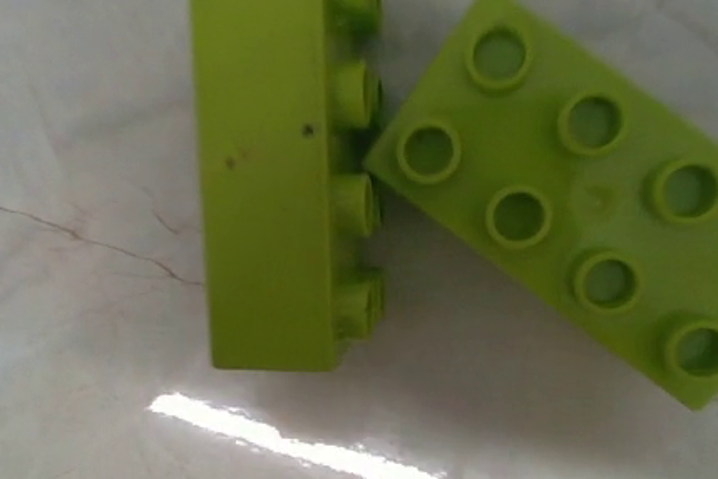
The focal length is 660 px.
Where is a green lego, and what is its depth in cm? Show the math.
Location: (671, 250)
Endpoints: (544, 297), (673, 114)
Apparent size = sqrt((673 - 544)**2 + (297 - 114)**2) = 224 px
Physical size ~ 3.1 cm
Depth = focal length * physical size / apparent size = 660 * 3.1 / 224 = 9.1 cm
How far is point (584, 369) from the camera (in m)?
0.118
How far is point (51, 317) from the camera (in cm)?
14.1
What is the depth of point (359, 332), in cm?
9.8
